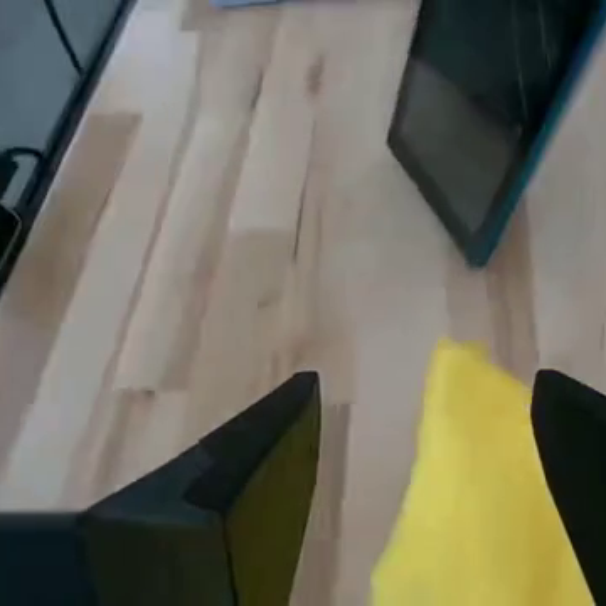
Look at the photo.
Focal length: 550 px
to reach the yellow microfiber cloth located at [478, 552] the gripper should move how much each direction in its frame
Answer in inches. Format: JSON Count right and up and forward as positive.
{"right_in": 1.1, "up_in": -4.3, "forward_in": 2.8}
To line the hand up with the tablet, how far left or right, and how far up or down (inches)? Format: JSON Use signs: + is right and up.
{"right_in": 1.6, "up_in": 3.0}
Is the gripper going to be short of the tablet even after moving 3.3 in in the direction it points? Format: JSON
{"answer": true}
